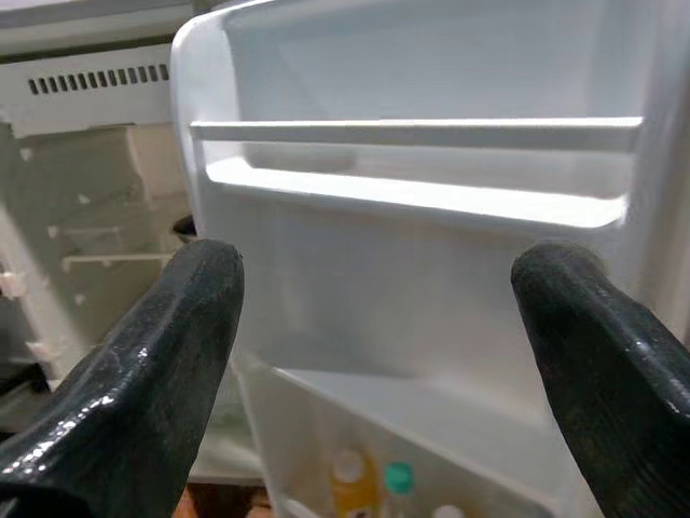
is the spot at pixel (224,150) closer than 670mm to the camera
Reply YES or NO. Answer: YES.
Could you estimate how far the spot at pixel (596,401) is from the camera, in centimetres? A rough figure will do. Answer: About 7cm.
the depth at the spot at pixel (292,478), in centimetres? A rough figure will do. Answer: About 57cm.
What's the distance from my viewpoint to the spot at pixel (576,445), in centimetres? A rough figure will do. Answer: About 8cm.
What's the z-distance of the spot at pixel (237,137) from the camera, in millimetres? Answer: About 357mm.
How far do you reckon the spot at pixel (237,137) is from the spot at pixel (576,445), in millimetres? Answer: About 333mm.
